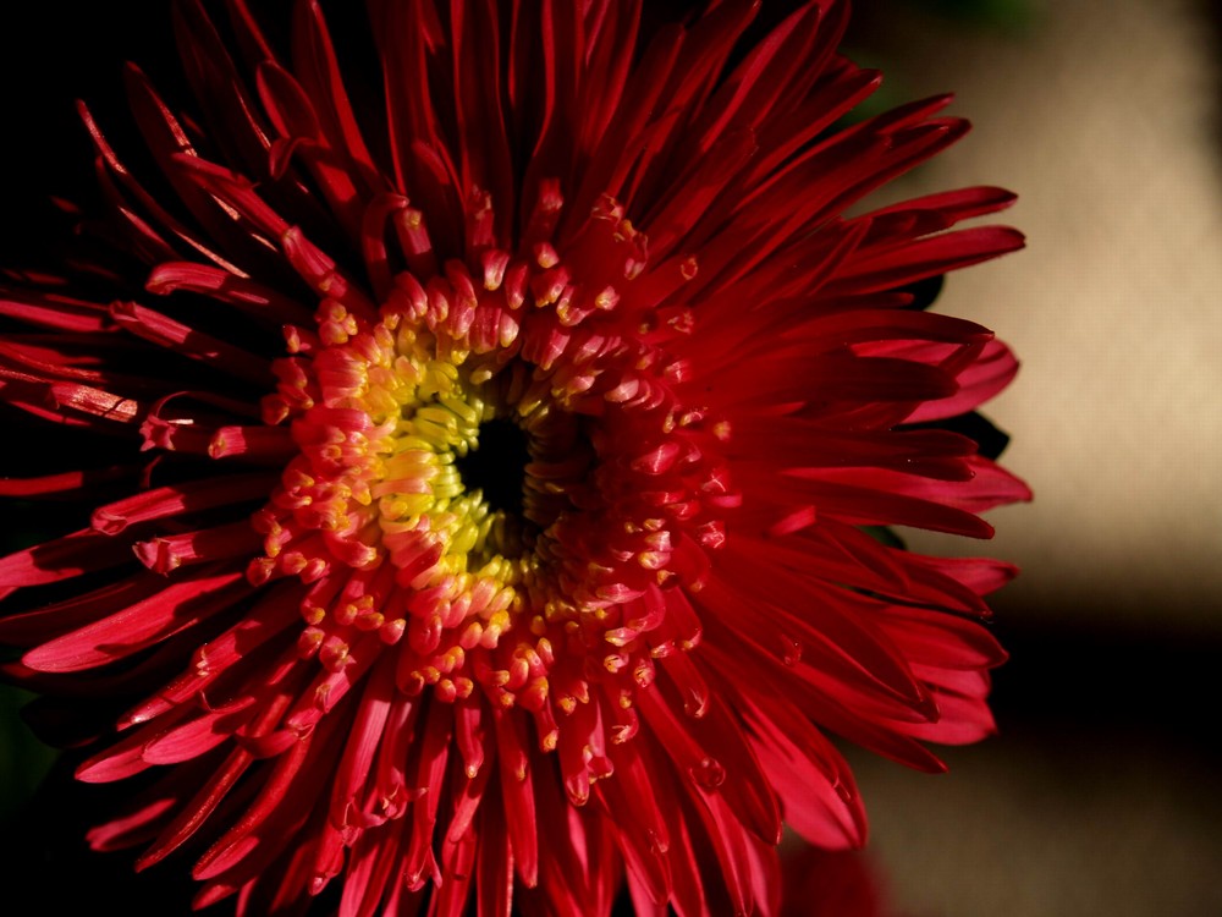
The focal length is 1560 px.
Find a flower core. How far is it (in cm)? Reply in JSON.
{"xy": [444, 527], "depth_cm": 13.1}
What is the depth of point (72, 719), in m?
0.12
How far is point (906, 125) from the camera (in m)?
0.12
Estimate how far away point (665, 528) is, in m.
0.12
